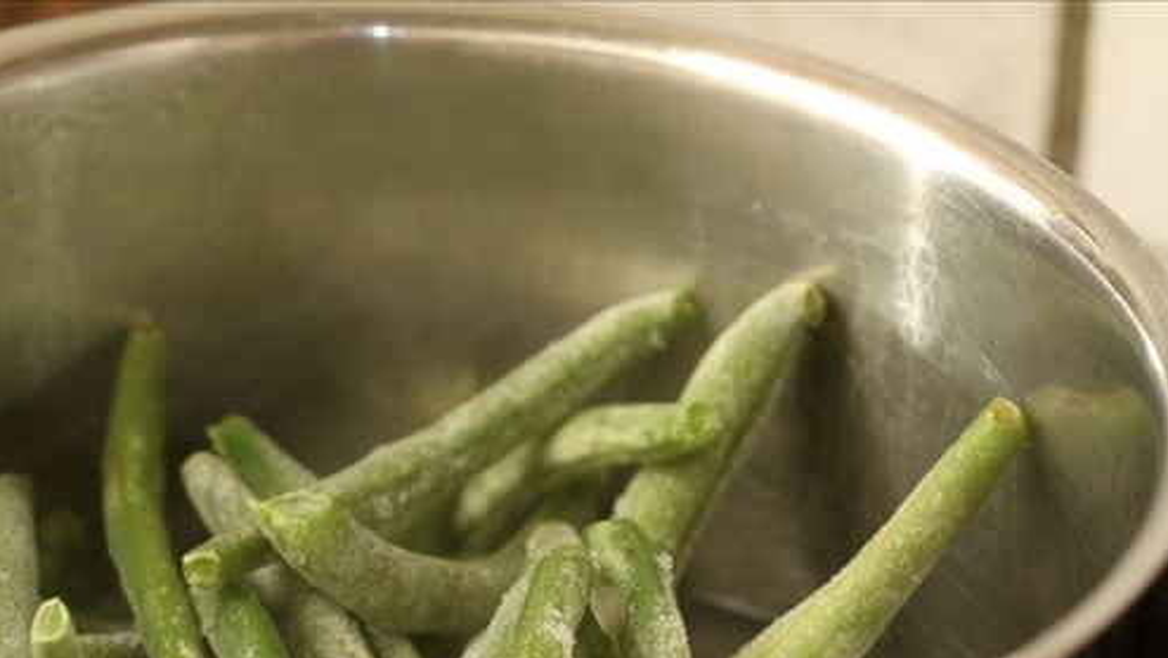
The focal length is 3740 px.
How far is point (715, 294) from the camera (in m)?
0.48
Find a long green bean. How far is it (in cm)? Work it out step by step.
Position in the image: (478, 424)
Edge pixels: (190, 581), (696, 306)
Size in the image = sqrt((696 - 190)^2 + (581 - 306)^2) = 576 px
True size: about 7.2 cm
Depth = focal length * true size / size in the image = 3740 * 7.2 / 576 = 46.8 cm
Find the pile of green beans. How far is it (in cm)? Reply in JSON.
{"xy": [403, 623], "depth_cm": 44.6}
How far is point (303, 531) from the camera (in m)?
0.43
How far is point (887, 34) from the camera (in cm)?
51.7
